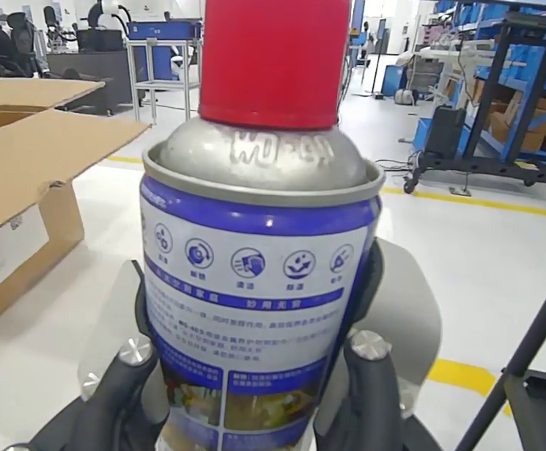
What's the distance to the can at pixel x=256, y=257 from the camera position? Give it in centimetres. 7 cm
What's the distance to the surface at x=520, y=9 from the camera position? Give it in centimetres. 210 cm
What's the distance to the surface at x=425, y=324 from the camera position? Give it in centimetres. 9 cm
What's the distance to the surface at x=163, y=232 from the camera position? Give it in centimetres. 8 cm
